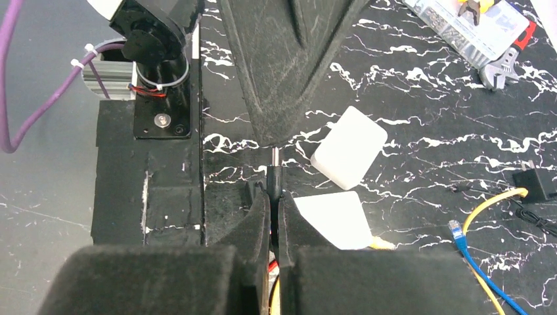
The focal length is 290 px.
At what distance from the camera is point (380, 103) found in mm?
445

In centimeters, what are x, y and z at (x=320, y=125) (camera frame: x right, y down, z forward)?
(6.0, -5.0, 41.1)

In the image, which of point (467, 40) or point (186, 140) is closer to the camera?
point (186, 140)

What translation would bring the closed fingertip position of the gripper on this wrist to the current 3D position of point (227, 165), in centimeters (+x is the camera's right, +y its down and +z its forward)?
(-5.8, -1.1, 21.5)

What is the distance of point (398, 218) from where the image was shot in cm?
38.5

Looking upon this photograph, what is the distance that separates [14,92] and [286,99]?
413 millimetres

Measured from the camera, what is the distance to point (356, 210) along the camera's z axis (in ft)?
1.14

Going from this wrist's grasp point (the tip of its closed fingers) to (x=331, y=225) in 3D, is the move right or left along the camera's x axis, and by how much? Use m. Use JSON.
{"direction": "right", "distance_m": 0.069}

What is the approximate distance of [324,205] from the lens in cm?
34.3

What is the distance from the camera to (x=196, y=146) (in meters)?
0.37

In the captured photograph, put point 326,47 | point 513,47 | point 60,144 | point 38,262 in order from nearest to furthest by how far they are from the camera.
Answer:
point 326,47
point 38,262
point 60,144
point 513,47

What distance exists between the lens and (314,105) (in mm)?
421

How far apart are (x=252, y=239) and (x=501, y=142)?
539mm

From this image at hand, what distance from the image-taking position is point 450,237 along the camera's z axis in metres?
0.39

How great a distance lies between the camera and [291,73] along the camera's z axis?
9.6cm

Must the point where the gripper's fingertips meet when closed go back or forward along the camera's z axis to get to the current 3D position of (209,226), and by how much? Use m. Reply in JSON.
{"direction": "forward", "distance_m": 0.187}

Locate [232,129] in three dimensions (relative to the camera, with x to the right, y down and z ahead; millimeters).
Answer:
(-63, -41, 383)

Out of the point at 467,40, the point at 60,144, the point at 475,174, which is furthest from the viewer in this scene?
the point at 467,40

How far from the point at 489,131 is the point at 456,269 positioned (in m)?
0.55

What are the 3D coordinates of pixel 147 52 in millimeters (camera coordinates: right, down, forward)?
(-136, -111, 293)

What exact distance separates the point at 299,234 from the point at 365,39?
479mm

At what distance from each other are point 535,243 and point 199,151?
0.50 meters

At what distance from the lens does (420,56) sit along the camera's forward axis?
1.629 feet

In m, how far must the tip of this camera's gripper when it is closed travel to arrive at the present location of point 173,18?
0.22

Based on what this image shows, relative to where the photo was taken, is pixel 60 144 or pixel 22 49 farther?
pixel 22 49

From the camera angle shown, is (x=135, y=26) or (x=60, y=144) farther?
(x=60, y=144)

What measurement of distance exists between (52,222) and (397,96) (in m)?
0.49
